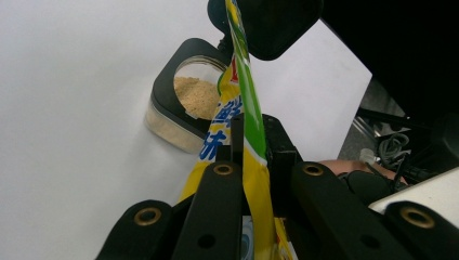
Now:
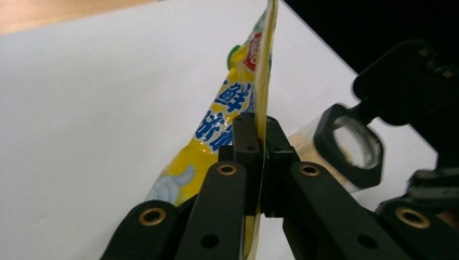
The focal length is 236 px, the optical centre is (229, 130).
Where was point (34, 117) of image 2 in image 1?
out of view
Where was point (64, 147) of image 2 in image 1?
out of view
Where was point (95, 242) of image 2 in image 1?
out of view
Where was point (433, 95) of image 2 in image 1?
[294, 20]
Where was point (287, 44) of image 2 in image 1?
out of view
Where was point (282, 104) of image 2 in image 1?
[165, 40]
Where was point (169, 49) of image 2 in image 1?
out of view
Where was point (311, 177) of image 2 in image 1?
on the gripper
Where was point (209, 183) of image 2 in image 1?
on the gripper
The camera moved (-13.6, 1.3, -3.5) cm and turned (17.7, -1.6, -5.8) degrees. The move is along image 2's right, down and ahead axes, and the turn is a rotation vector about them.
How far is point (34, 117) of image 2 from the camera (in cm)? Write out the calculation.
Match in image 1: out of view, so can't triangulate
Depth ≈ 19.4 cm
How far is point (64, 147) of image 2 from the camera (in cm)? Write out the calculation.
Match in image 1: out of view, so can't triangulate
Depth ≈ 19.3 cm
